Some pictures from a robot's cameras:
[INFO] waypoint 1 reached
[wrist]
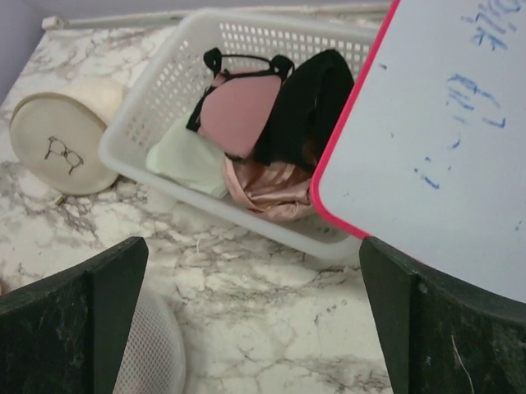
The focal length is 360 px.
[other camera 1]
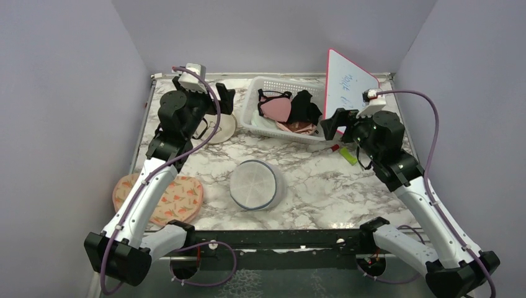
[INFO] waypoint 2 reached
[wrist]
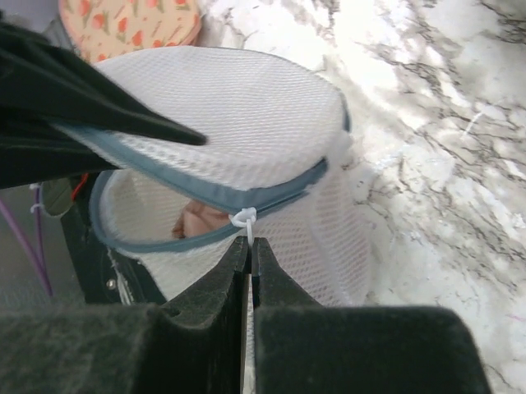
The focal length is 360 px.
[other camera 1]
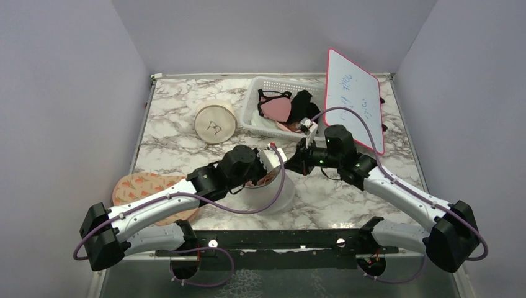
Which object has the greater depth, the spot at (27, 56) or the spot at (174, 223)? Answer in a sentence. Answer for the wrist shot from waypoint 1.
The spot at (27, 56) lies farther out.

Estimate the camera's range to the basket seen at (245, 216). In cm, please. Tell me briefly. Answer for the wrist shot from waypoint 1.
Maybe 35.0 cm.

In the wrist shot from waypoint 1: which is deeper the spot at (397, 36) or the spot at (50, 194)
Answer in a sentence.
It's the spot at (50, 194).

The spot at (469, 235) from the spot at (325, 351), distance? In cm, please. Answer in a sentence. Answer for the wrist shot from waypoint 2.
It's about 26.8 cm.

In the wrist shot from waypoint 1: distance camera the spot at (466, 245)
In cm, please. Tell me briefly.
26.9 cm or so.

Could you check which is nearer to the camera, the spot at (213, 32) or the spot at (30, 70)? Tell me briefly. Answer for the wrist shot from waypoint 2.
Going with the spot at (30, 70).

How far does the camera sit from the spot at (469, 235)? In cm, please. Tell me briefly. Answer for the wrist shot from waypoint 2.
Estimated at 25.6 cm.

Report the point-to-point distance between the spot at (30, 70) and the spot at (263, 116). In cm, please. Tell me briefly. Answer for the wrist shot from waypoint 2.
About 9.2 cm apart.

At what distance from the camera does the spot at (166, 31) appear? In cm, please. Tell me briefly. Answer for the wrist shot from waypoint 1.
Somewhere near 67.1 cm.

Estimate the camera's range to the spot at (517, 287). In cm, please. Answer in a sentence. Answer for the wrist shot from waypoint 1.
It's about 27.1 cm away.

